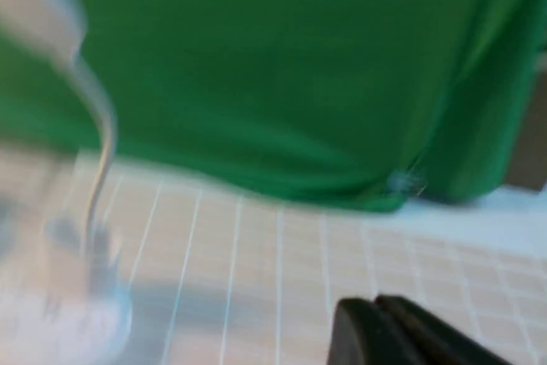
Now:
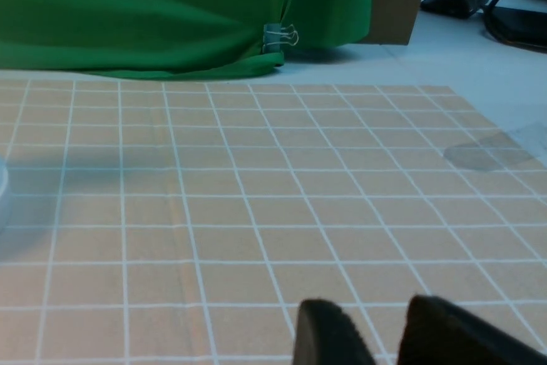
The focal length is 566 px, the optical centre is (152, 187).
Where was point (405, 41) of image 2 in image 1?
[538, 188]
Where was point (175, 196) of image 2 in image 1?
[269, 357]
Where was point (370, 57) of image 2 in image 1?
[497, 206]
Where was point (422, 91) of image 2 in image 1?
[539, 268]
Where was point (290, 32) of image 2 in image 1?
[415, 183]
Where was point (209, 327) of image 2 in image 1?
out of view
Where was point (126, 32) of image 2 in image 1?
[256, 156]
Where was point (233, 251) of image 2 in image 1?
out of view
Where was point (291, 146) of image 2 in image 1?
hidden
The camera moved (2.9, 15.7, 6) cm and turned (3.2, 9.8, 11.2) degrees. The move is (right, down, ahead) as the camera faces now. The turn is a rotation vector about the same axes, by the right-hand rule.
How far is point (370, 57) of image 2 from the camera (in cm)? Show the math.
In image 1: (497, 206)
Lens distortion: small
Without the rotation = (497, 206) rotated by (-3.2, -9.8, -11.2) degrees = (377, 182)
Disparity in y = 182 - 57 = 125 px
Pixels from centre = 182 - 187 = -5 px
Depth = (focal length × move down - pixels from centre × move ahead) / disparity = (566 × 15.7 - (-5) × 6) / 125 = (8886.2 - (-30)) / 125 = 8916.2 / 125 = 71.3 cm
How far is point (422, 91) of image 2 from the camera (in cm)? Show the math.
In image 1: (539, 268)
Lens distortion: small
Without the rotation = (539, 268) rotated by (-3.2, -9.8, -11.2) degrees = (423, 230)
Disparity in y = 230 - 91 = 139 px
Pixels from centre = 230 - 187 = 43 px
Depth = (focal length × move down - pixels from centre × move ahead) / disparity = (566 × 15.7 - 43 × 6) / 139 = (8886.2 - 258) / 139 = 8628.2 / 139 = 62.1 cm
